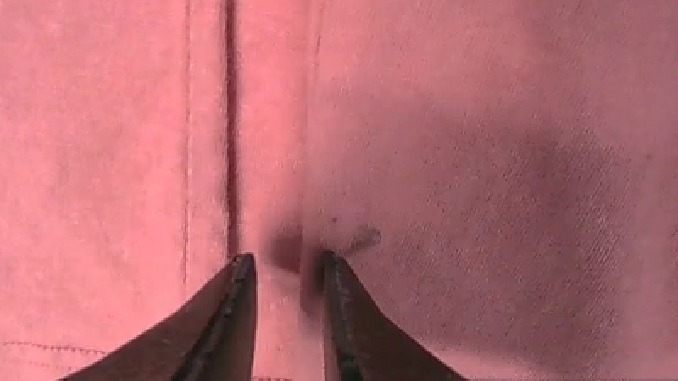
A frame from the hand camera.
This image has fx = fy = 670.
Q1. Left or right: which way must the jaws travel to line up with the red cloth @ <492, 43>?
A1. right

